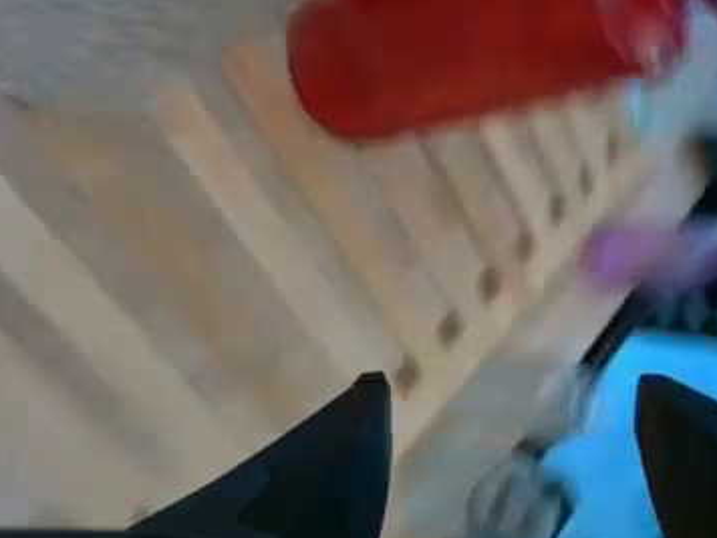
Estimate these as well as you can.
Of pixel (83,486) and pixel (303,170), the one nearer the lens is pixel (83,486).
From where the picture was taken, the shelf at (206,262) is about 19.1 centimetres away.
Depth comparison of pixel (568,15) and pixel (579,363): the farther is pixel (579,363).
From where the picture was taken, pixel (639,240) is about 54.4 centimetres away.
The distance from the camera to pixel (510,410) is 39.9 centimetres.
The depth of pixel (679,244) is 53.7 centimetres.
